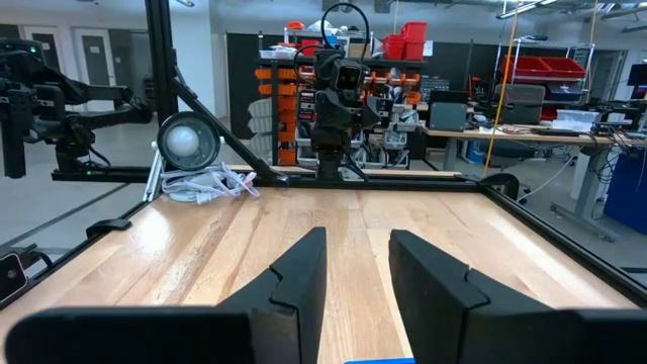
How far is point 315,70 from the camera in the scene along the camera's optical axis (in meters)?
0.64

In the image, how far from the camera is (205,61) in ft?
15.87

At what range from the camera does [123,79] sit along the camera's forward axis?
15.360ft

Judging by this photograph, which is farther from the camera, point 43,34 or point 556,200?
point 43,34

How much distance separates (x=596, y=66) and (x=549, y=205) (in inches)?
115.08

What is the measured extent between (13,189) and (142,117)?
3325 mm

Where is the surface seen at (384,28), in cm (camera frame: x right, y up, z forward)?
(86.6, 222.1, 466.7)

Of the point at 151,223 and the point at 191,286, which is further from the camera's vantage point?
the point at 151,223

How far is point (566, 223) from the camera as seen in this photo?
2.69 m

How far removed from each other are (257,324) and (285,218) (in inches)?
22.46

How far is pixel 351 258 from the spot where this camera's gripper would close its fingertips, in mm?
377

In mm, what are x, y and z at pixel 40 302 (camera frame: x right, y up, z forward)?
(-316, -133, 358)

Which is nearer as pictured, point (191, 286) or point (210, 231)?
point (191, 286)

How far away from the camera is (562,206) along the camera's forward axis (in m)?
3.01

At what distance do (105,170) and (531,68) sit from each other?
423.7cm

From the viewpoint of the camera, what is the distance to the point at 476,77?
4126 mm

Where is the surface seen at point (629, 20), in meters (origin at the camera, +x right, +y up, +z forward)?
(4.139, 2.205, 4.389)

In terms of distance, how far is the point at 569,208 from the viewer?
298.9 cm

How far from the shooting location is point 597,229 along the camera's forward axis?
2506mm

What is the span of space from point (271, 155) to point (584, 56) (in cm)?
442.7

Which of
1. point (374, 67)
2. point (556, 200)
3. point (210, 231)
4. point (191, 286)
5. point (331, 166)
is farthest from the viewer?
point (556, 200)

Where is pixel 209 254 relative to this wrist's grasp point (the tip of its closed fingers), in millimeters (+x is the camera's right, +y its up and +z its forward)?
(-177, -85, 361)

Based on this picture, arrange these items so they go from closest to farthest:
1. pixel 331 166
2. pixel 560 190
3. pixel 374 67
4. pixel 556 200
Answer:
pixel 331 166
pixel 374 67
pixel 556 200
pixel 560 190

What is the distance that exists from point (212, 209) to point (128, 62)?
16.683ft

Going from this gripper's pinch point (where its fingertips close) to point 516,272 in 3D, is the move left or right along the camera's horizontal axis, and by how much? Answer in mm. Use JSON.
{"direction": "right", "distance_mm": 256}

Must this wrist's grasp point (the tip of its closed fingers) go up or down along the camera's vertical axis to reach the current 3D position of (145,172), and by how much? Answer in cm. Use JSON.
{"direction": "up", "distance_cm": 4.4}

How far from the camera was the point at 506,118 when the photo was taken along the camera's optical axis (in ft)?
9.54
